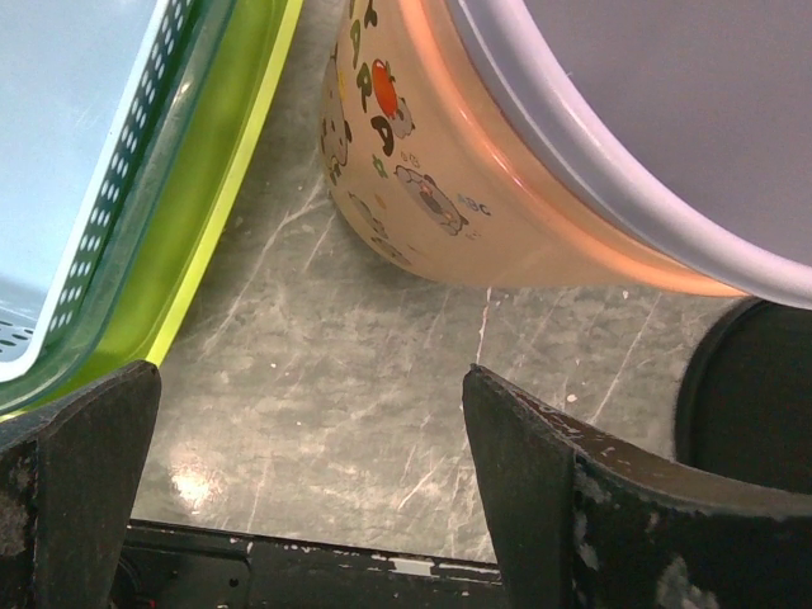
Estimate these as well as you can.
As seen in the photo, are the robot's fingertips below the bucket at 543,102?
Yes.

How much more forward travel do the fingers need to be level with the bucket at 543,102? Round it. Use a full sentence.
Depth-wise, along the approach, the bucket at 543,102 lies in front of the fingers by 3 centimetres.

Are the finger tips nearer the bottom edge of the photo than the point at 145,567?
No.

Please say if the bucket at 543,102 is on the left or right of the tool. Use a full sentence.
Measured against the claw, the bucket at 543,102 lies right.

